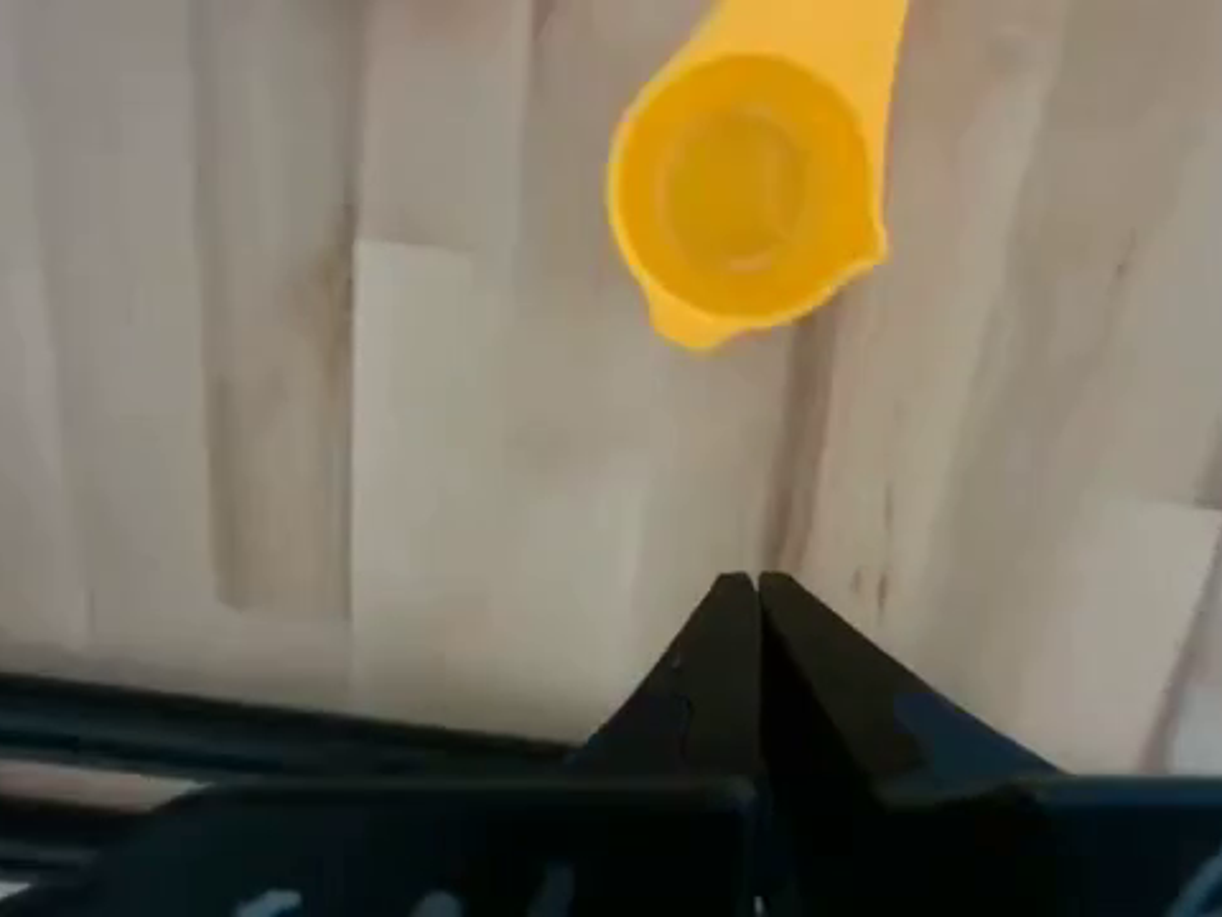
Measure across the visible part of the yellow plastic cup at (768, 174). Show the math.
Physical span: about 6.5 cm
Endpoints: (609, 174), (882, 174)
Apparent span = 882 - 609 = 273 px
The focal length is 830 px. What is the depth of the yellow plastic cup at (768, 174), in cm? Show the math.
Depth = focal length * physical span / apparent span = 830 * 6.5 / 273 = 19.8 cm
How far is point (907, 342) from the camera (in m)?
0.245
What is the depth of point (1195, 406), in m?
0.251
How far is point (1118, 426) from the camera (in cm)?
25.3
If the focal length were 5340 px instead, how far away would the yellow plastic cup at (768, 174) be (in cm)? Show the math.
Depth = focal length * physical span / apparent span = 5340 * 6.5 / 273 = 127.1 cm
